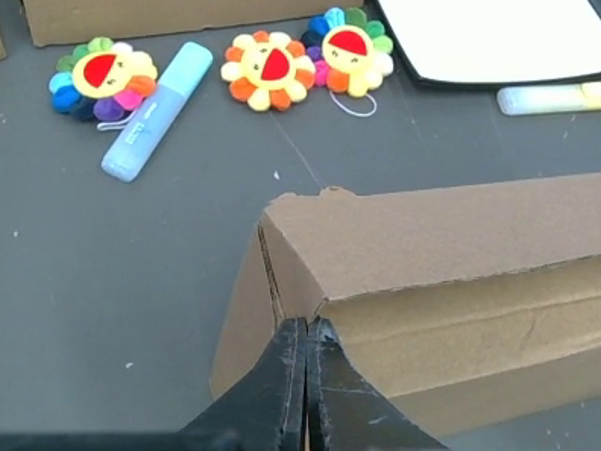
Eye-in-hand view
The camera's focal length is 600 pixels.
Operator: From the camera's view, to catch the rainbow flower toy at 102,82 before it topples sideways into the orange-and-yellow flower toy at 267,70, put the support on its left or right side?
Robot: right
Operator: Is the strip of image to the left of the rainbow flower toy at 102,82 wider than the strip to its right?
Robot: no
